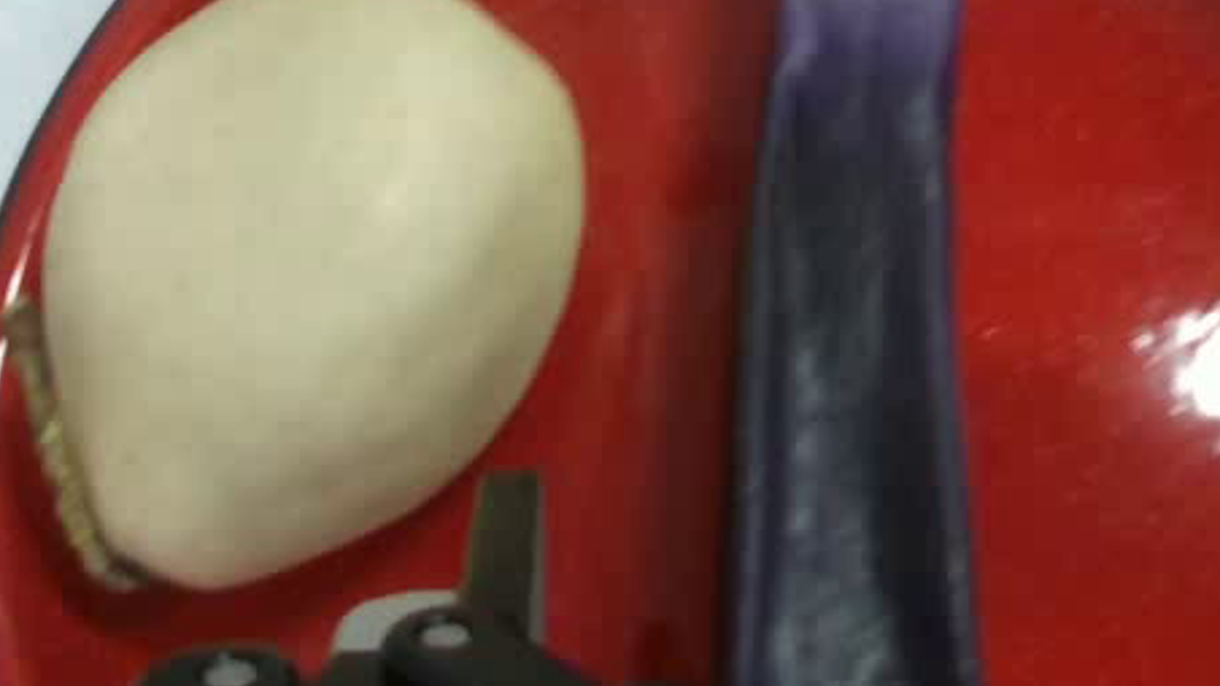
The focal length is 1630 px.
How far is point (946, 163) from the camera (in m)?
0.234
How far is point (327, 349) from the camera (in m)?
0.208
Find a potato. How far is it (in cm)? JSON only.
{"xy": [303, 266], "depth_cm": 20.8}
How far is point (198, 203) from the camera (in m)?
0.212
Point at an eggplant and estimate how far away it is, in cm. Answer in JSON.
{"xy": [854, 255], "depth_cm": 22.6}
